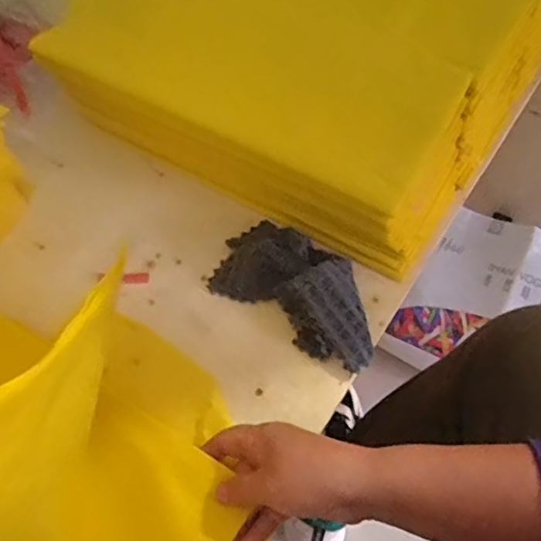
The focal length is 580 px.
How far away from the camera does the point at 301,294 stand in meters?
0.487

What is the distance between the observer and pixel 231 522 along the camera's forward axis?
0.403 metres

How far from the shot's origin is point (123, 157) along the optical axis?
61.0 centimetres

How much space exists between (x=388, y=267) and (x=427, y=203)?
0.238 ft

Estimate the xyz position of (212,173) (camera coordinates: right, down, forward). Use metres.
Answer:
(-0.056, -0.093, 0.566)

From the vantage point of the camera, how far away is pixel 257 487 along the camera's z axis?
15.11 inches

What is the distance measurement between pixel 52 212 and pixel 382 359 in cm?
54.9

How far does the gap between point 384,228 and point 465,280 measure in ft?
1.480

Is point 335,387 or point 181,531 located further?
point 335,387

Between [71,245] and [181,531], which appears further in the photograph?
[71,245]

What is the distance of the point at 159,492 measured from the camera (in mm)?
421

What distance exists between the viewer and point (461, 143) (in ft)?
1.775

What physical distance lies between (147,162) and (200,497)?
34.3cm

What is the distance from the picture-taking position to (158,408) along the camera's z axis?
461 millimetres

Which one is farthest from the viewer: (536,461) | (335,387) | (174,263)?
(174,263)

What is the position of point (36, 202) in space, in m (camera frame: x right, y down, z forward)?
(-0.228, -0.066, 0.579)

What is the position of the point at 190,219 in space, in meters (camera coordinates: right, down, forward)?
(-0.079, -0.050, 0.579)

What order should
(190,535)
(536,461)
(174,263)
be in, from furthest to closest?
(174,263)
(190,535)
(536,461)

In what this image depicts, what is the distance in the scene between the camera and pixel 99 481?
1.397 ft

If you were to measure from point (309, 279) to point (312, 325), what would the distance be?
0.039m

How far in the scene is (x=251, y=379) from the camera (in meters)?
0.484

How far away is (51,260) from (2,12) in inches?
12.90

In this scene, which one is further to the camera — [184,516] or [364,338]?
[364,338]
